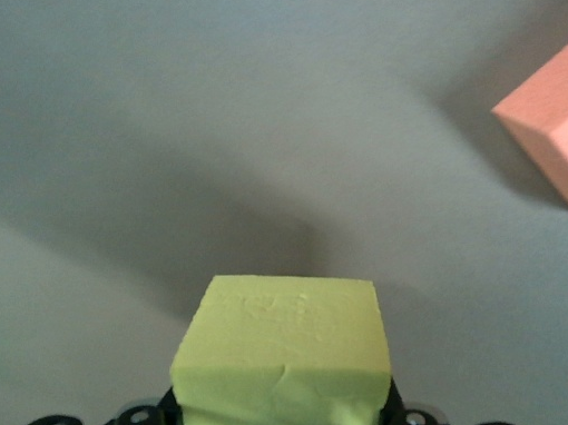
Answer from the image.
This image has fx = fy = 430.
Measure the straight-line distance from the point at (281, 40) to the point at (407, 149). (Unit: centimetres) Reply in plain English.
A string stretched from the point at (281, 40) to the point at (407, 149) would measure 6.9 cm.
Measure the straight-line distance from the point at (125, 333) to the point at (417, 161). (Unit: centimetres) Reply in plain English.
A string stretched from the point at (125, 333) to the point at (417, 161) would measure 18.0 cm.
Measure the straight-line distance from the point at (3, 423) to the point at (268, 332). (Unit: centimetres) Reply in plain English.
A string stretched from the point at (3, 423) to the point at (268, 332) would measure 25.5 cm.
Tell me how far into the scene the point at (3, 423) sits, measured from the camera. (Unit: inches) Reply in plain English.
The point at (3, 423) appears at a camera distance of 11.2 in.
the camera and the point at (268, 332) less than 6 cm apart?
Nope
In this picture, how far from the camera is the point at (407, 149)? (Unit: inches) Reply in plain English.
In this image, the depth of the point at (407, 149) is roughly 7.2 in.
